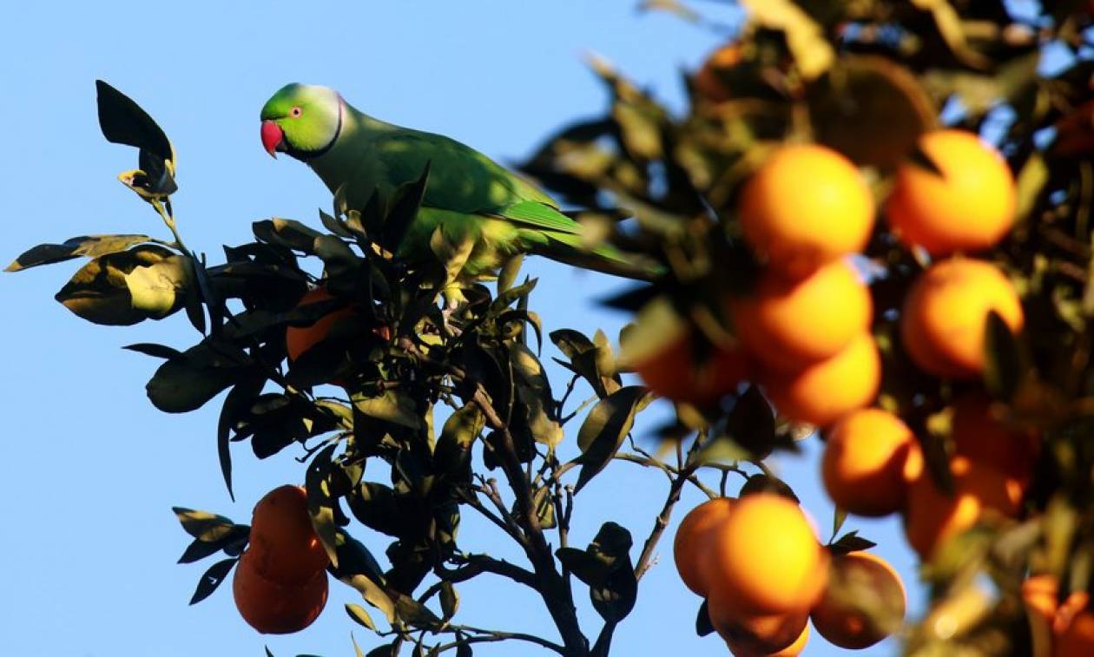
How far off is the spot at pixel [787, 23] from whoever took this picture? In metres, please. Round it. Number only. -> 1.06
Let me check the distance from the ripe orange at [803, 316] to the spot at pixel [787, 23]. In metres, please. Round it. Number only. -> 0.14
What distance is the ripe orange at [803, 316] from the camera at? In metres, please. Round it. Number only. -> 1.05
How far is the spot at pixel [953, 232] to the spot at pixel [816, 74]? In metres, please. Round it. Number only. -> 0.10
